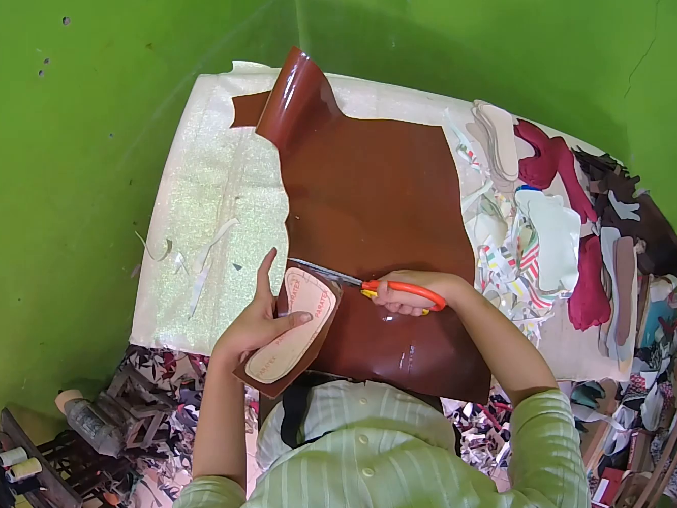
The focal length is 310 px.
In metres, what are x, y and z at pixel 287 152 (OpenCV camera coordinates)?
(-0.082, -0.169, 0.497)

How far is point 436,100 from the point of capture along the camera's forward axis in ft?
2.029

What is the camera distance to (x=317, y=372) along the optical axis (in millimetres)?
494

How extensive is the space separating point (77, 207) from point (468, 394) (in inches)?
38.45

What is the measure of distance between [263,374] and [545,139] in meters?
0.771

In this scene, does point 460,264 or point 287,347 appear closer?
point 287,347

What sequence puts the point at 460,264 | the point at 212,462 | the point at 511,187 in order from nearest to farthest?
the point at 212,462 → the point at 460,264 → the point at 511,187

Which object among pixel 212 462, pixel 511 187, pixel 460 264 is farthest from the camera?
pixel 511 187

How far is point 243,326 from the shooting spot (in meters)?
0.373

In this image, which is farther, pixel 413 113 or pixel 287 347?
pixel 413 113

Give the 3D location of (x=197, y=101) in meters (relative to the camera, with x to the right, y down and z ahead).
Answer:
(-0.300, -0.336, 0.575)

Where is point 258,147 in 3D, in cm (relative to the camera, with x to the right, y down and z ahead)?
(-15.4, -21.1, 57.9)

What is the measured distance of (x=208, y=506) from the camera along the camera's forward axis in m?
0.222

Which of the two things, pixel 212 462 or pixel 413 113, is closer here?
pixel 212 462

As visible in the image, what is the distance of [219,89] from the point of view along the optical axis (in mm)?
580

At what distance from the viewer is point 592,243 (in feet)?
1.806

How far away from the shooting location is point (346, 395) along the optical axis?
408 millimetres

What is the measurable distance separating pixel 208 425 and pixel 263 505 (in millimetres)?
172

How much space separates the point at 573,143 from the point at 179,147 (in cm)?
94.8

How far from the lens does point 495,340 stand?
353mm

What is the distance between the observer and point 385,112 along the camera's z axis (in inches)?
23.23

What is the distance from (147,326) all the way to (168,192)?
26.2 cm

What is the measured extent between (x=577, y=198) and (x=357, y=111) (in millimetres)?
559
